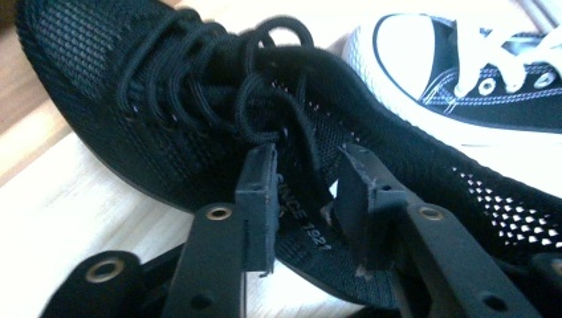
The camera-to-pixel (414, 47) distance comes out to 187 mm.
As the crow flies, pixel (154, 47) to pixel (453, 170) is 140 mm.
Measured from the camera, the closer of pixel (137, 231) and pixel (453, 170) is pixel (453, 170).
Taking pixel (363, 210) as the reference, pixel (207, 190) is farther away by 52 mm.
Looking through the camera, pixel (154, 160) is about 142 mm away.
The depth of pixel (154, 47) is 136 mm.
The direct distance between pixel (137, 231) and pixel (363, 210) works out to 153 mm.
